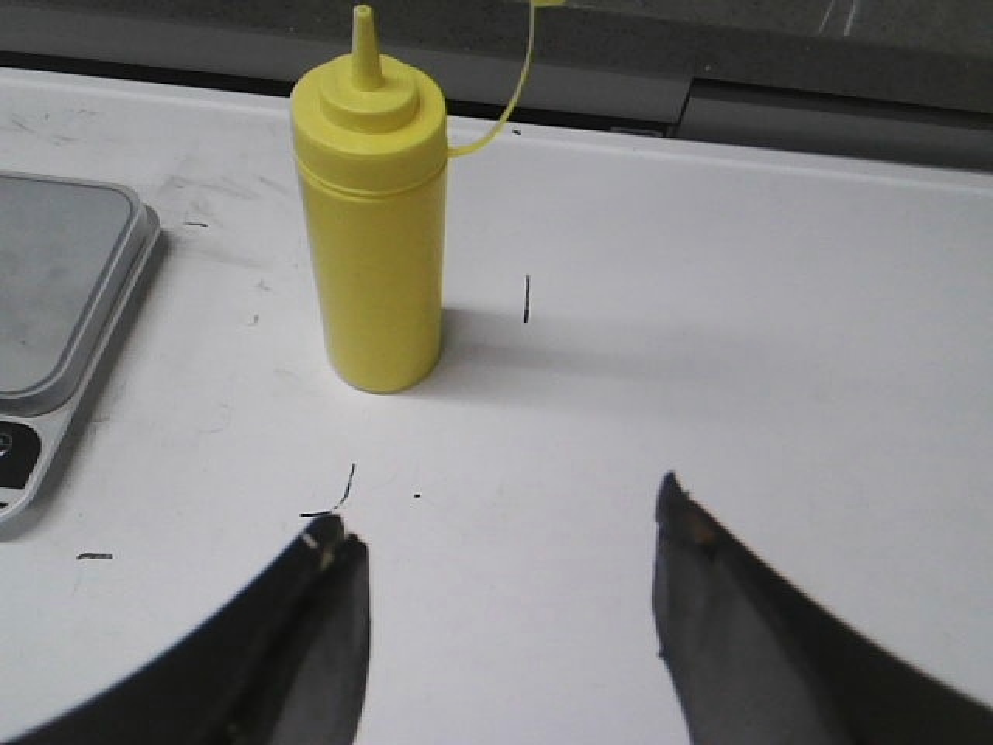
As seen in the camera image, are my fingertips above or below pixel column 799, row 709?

Above

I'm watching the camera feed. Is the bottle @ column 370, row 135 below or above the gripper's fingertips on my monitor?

Above

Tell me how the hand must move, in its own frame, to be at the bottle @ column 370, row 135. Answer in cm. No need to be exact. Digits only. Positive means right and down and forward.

[-5, -5, 20]

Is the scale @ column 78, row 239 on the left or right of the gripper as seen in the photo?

left

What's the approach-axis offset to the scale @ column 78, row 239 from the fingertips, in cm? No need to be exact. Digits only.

31

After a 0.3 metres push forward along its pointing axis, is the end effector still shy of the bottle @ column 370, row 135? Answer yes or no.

No

